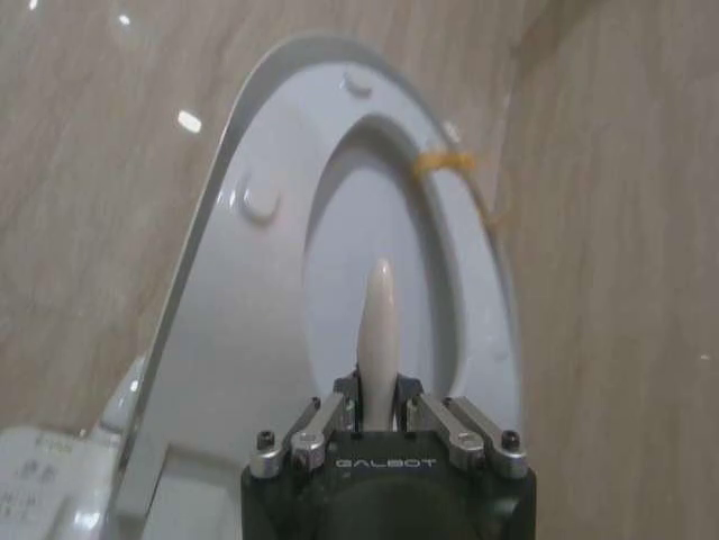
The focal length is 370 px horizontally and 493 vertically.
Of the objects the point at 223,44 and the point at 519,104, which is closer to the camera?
the point at 223,44

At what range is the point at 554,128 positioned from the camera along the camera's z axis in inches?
35.19

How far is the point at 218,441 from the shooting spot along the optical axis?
280 millimetres

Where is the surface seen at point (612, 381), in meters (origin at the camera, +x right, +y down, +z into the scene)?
(0.425, 0.134, 0.615)

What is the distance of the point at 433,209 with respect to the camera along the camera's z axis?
474 millimetres

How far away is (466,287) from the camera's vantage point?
0.432 metres

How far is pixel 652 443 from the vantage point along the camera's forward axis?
545 mm

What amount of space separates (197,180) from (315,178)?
352 millimetres

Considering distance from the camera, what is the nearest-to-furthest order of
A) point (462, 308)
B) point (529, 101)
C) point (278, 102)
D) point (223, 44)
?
point (278, 102) → point (462, 308) → point (223, 44) → point (529, 101)

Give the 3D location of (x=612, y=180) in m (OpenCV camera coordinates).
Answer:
(0.503, -0.144, 0.727)

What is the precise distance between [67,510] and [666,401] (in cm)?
72.9

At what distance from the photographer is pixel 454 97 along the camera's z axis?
94.7 cm

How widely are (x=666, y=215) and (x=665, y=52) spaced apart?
0.284 meters

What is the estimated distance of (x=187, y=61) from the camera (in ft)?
2.055

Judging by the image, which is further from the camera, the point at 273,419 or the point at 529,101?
the point at 529,101

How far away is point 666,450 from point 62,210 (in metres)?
0.911

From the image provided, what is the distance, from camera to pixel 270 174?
0.331m

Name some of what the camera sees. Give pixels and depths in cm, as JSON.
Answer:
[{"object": "lid", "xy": [349, 225], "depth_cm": 44.0}]
